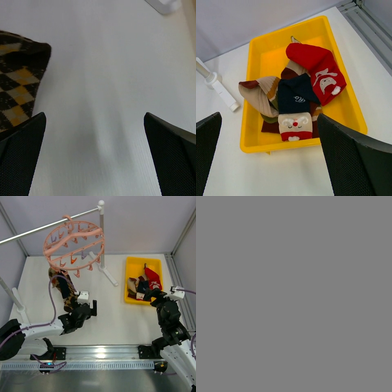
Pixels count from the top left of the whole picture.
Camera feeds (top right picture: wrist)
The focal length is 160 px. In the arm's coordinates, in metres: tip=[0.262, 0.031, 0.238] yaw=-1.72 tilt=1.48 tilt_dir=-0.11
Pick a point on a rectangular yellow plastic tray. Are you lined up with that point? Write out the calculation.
Rectangular yellow plastic tray: pixel (259, 53)
Spot straight below the gripper: (312, 165)
Gap right in the picture ≈ -0.127 m
Gap up in the picture ≈ 0.364 m
Picture right, in the arm's axes = (cos(yaw), sin(yaw)) = (cos(-1.72), sin(-1.72)) = (-0.149, -0.989)
Picture up, in the arm's axes = (-sin(yaw), cos(yaw)) = (0.989, -0.149)
Move = gap right × picture right + gap up × picture up = -0.127 × (-0.149, -0.989) + 0.364 × (0.989, -0.149) = (0.379, 0.071) m
Goal = tip + move = (0.262, 0.031) + (0.379, 0.071) = (0.641, 0.102) m
Distance to move = √(0.379² + 0.071²) = 0.386 m
Lined up (within 0.02 m)? 0.386 ≥ 0.02, so no
